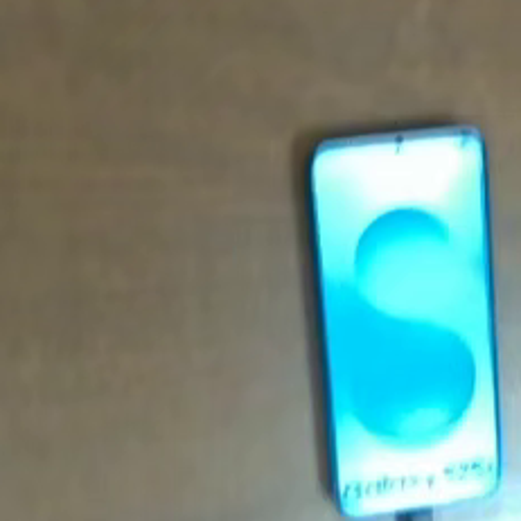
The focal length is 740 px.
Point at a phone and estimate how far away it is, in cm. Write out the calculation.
Location: (400, 181)
Edges: (395, 132), (417, 506)
Span in the image = sqrt((417 - 395)^2 + (506 - 132)^2) = 375 px
Real span ≈ 15.6 cm
Depth = focal length * real span / span in the image = 740 * 15.6 / 375 = 30.8 cm
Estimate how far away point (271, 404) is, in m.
0.305
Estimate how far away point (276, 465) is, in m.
0.308
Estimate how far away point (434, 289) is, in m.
0.300
